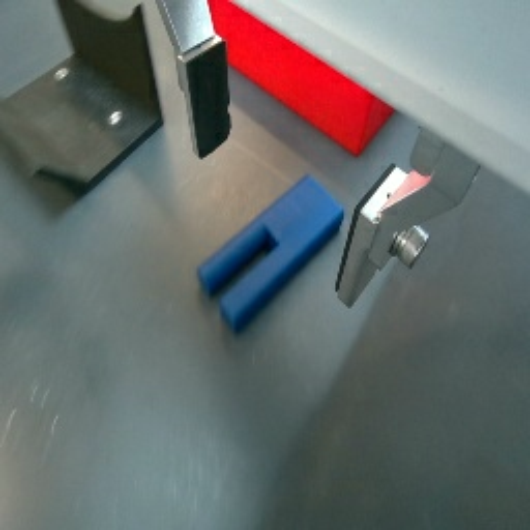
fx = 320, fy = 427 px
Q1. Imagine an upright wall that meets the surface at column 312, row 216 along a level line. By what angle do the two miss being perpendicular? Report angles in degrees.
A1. 1

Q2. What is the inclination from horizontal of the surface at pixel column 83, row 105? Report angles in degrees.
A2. 1

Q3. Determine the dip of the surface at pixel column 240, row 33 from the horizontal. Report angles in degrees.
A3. 90

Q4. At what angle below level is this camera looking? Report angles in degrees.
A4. 56

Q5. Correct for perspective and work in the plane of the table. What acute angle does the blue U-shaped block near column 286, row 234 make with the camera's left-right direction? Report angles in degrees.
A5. 42

